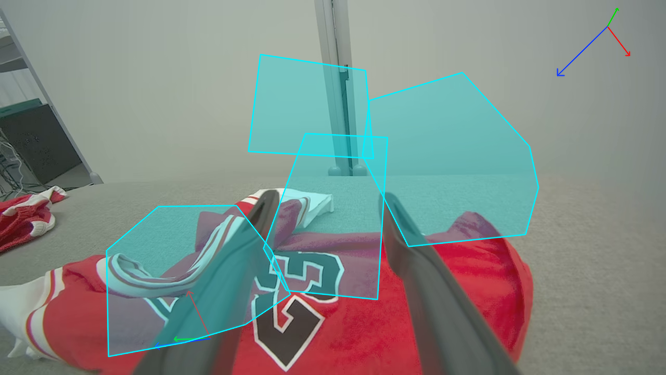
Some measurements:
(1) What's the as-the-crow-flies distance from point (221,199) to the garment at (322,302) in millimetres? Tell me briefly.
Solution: Point (221,199) and the garment at (322,302) sit about 270mm from each other.
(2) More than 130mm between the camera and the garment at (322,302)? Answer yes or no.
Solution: Yes
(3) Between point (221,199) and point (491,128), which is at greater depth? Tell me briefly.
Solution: Looking at point (221,199) and point (491,128), the one further back is point (491,128).
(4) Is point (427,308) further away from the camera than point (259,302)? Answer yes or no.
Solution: No
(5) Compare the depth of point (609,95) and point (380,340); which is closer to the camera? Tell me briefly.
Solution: Between point (609,95) and point (380,340), the one that comes first in depth is point (380,340).
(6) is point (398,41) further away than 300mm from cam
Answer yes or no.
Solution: Yes
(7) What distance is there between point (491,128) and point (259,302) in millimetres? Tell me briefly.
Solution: Point (491,128) and point (259,302) sit about 622mm from each other.
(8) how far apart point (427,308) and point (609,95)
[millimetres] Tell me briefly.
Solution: The 3D distance between point (427,308) and point (609,95) comes to 731mm.
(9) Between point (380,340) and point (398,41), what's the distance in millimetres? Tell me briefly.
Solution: The distance from point (380,340) to point (398,41) is 563mm.
